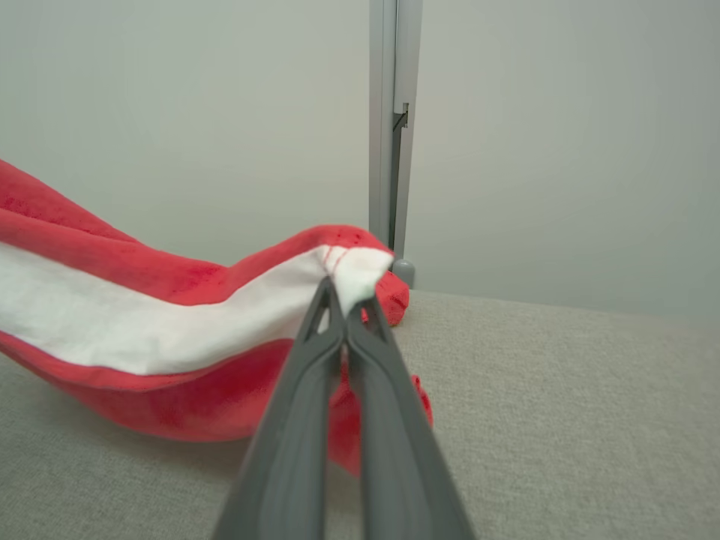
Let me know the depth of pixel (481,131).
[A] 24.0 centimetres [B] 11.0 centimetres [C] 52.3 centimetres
C
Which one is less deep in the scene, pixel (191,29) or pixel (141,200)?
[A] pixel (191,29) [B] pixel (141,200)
A
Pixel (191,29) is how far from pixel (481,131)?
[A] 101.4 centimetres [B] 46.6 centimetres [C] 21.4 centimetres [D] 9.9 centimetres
B
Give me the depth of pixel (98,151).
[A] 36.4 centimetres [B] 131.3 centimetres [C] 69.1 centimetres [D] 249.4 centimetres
C
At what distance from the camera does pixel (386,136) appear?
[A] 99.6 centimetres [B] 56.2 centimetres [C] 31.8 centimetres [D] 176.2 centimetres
B
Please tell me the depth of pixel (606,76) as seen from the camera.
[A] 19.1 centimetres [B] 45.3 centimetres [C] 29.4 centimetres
B
